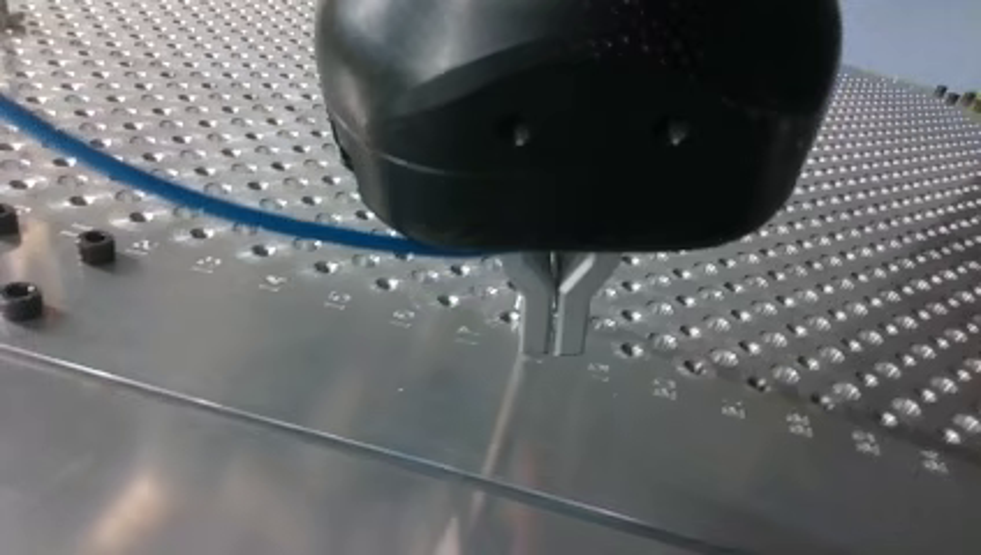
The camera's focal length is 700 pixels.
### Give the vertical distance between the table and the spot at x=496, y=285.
~0.0 inches.

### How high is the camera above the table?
~4.9 inches.

